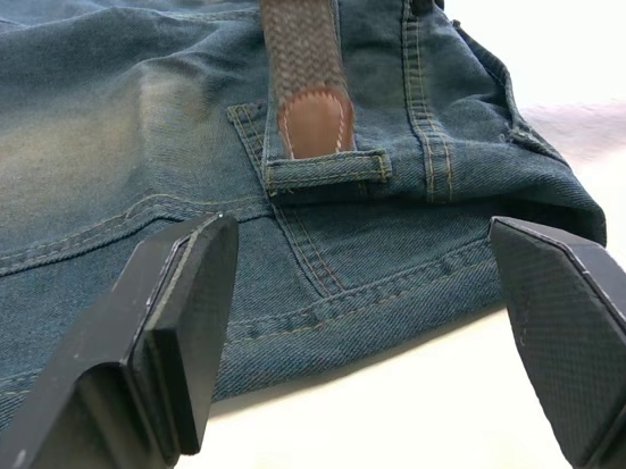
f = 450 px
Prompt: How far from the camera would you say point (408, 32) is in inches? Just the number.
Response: 10.0

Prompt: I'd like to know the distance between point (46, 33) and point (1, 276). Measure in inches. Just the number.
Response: 7.0

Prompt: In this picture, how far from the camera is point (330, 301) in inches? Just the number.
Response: 6.6

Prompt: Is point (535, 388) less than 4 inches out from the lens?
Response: Yes

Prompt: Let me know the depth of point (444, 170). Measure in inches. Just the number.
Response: 7.4

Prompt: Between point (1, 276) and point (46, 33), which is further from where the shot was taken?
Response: point (46, 33)

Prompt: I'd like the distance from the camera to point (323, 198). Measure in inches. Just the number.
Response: 7.8

